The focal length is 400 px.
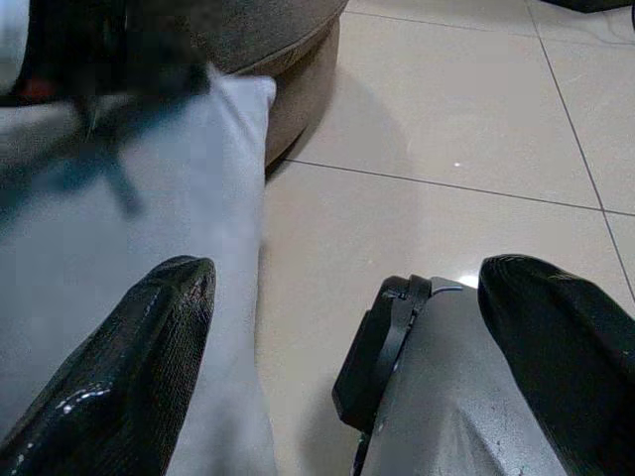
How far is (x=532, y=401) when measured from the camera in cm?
8.4

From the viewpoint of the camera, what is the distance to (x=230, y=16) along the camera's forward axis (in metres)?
0.346

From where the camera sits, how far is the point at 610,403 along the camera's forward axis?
6.2 centimetres

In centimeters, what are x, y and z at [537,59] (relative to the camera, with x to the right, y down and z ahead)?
(48.0, -38.5, 87.6)

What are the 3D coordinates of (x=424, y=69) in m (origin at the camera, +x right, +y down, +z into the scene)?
(0.216, -0.339, 0.821)

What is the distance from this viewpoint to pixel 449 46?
883mm

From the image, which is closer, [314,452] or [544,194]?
[314,452]

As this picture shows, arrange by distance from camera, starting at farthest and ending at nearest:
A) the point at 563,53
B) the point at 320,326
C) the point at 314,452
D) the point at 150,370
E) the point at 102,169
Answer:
1. the point at 563,53
2. the point at 320,326
3. the point at 314,452
4. the point at 102,169
5. the point at 150,370

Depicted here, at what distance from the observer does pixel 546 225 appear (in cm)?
59.6

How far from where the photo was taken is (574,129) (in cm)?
74.5

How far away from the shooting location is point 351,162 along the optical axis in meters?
0.644

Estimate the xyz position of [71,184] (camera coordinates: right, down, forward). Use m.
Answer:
(-0.136, -0.028, 0.220)

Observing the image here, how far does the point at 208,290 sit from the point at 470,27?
105.9 cm

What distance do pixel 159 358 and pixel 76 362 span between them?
0.012 metres

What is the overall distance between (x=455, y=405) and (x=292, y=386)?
0.321m

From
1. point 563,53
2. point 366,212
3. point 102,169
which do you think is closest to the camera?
point 102,169

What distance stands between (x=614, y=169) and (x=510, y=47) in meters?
0.386

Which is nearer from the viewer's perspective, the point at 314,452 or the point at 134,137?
the point at 134,137

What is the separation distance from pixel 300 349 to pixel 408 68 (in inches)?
25.00

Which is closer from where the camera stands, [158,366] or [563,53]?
[158,366]

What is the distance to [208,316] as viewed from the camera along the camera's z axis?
0.335 ft

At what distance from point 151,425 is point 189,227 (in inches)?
7.68

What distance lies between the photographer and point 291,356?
433mm
